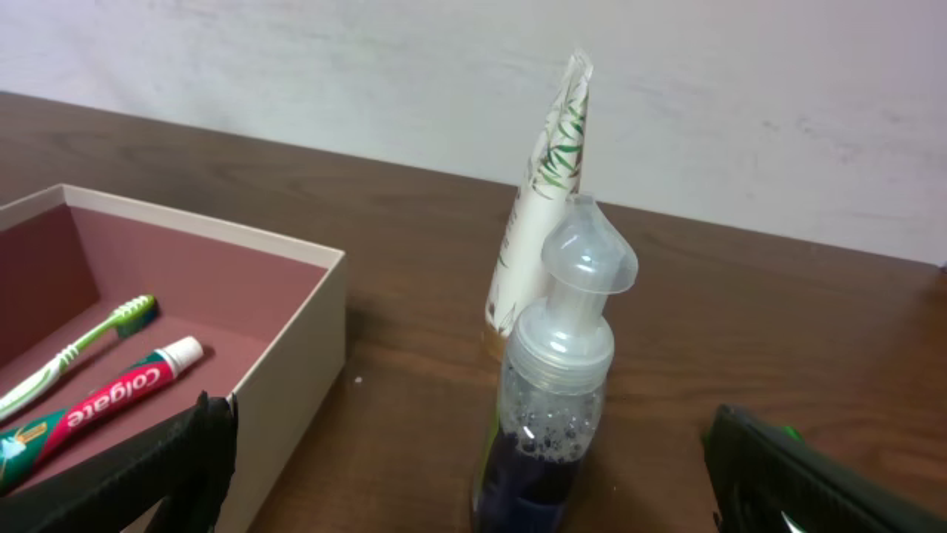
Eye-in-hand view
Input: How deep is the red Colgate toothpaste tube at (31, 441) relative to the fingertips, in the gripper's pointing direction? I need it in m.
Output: Estimated 0.100 meters.
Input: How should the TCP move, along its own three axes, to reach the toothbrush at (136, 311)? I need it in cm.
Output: In the gripper's frame, the offset from the fingertips to the toothbrush at (136, 311) is 21.4 centimeters to the left, 8.3 centimeters down and 19.2 centimeters forward.
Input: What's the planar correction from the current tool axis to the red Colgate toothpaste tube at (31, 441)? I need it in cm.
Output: The gripper should go 21.2 centimeters to the left and 10.2 centimeters down.
